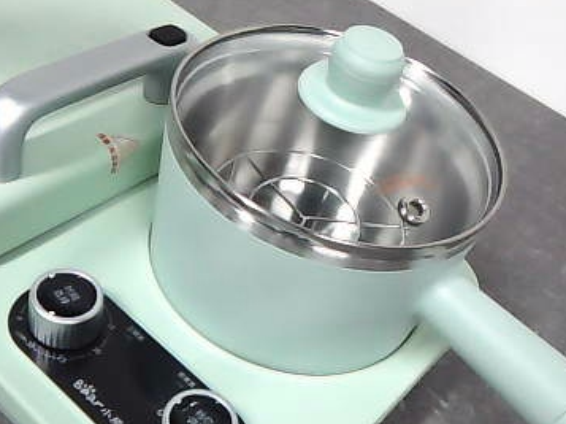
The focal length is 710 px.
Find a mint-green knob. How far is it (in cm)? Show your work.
Pixel: (351, 88)
Edge pixels: (351, 27), (351, 132)
Apparent size = 132 - 27 = 105 px
Physical size: about 4.4 cm
Depth = focal length * physical size / apparent size = 710 * 4.4 / 105 = 29.8 cm
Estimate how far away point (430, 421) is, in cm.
41.5
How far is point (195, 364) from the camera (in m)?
0.339
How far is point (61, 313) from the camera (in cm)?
31.7
